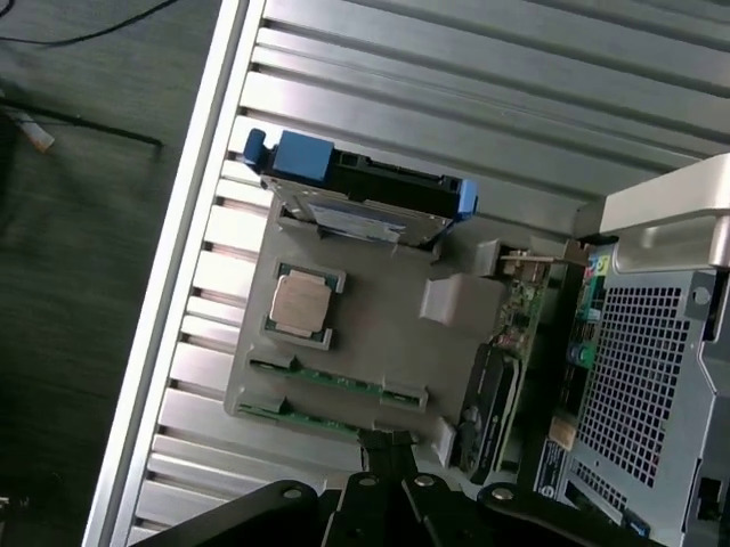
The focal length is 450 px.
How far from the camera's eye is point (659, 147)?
38.7 centimetres

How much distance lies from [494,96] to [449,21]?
7.7 centimetres

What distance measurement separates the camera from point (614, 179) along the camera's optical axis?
1.259 feet

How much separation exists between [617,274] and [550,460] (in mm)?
159

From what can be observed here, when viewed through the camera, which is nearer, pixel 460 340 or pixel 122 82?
pixel 460 340

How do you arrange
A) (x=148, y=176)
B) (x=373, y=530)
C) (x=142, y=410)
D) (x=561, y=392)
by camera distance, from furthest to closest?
(x=148, y=176) → (x=142, y=410) → (x=561, y=392) → (x=373, y=530)

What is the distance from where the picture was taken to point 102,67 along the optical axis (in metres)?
1.247

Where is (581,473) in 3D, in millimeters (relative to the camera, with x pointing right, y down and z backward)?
(150, 135, -307)

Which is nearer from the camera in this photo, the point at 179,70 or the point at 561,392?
the point at 561,392

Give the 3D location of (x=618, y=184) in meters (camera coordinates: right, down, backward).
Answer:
(0.219, -0.082, -0.384)

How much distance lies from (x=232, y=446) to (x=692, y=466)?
31.7 centimetres

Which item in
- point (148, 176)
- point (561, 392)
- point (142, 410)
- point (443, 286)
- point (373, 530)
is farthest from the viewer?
point (148, 176)

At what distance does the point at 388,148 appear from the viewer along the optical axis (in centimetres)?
38.3

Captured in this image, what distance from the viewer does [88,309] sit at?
1207 millimetres

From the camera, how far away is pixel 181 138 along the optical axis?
1233 millimetres

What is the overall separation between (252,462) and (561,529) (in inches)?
13.12

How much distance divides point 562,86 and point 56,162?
4.385 ft

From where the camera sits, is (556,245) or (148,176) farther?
(148,176)

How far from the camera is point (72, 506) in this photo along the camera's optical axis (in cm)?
118.0

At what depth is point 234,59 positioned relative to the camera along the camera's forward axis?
38.6 cm

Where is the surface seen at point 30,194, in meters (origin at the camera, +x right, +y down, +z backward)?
(-0.922, -0.234, -1.226)

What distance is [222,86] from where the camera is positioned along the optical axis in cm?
38.8
